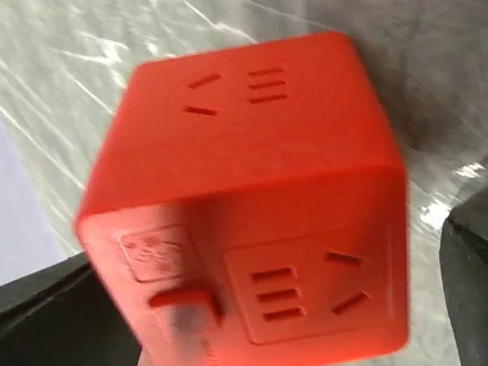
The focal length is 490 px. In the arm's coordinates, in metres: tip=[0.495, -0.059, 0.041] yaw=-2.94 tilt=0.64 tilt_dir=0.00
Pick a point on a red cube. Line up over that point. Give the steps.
Red cube: at (242, 215)
Where the gripper would land: (348, 183)
Offset right in the image ~ 0.018 m (as if seen from straight overhead; perspective puts the point's pixel left of the landing spot)
Offset up in the image ~ 0.053 m (as if seen from straight overhead; perspective puts the point's pixel below the landing spot)
Image right, in the arm's axes = (cos(yaw), sin(yaw)) = (cos(-2.94), sin(-2.94)) = (-0.980, -0.200)
Image up, in the arm's axes = (-sin(yaw), cos(yaw)) = (0.200, -0.980)
Move = offset right * image right + offset up * image up = 0.018 * (-0.980, -0.200) + 0.053 * (0.200, -0.980) = (-0.007, -0.056) m
New position = tip + move = (0.495, -0.059) + (-0.007, -0.056) = (0.488, -0.115) m
Length of the move = sqrt((-0.007)**2 + (-0.056)**2) = 0.056 m
Lined up already (within 0.02 m)? 0.056 >= 0.02, so no
